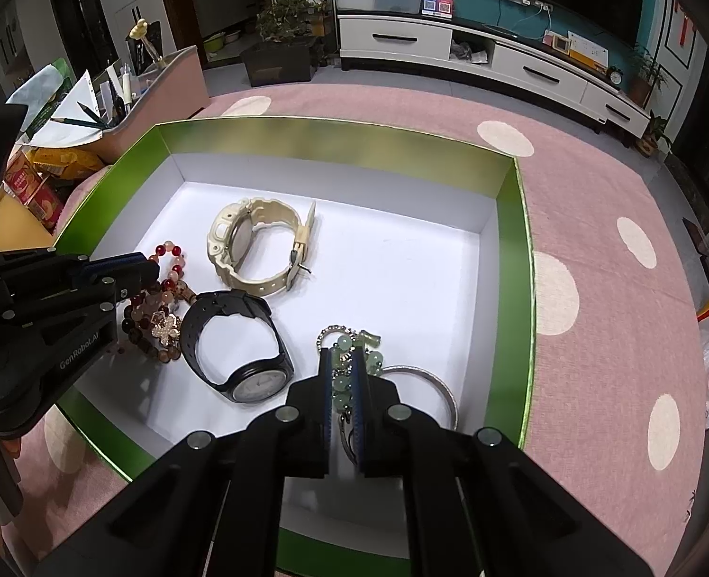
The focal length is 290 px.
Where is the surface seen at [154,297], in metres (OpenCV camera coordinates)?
(-0.140, 0.007, 0.171)

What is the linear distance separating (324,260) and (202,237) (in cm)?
10.2

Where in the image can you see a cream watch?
[251, 240]

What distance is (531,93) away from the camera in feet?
3.859

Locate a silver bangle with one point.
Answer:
(438, 385)

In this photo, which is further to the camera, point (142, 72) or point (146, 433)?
point (142, 72)

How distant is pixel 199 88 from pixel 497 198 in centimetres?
41.7

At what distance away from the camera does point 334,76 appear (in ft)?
4.298

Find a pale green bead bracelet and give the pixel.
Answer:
[347, 345]

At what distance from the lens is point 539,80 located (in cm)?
106.8

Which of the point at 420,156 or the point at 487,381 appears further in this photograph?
the point at 420,156

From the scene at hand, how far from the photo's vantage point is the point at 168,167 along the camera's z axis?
0.690ft

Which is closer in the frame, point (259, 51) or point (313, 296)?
point (313, 296)

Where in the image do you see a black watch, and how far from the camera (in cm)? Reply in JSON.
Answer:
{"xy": [243, 345], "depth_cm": 16.4}

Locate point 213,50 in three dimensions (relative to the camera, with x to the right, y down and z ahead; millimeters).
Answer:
(-1375, -2368, 1919)

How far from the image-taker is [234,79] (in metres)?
1.464

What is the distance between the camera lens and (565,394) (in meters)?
0.144

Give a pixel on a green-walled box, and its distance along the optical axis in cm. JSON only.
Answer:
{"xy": [508, 240], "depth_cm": 13.4}

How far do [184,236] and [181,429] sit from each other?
14.9cm

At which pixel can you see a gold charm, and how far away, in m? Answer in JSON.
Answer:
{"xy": [164, 327], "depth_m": 0.155}

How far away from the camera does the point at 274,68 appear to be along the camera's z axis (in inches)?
48.30

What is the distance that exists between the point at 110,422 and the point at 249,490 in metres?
0.125

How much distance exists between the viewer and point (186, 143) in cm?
19.2
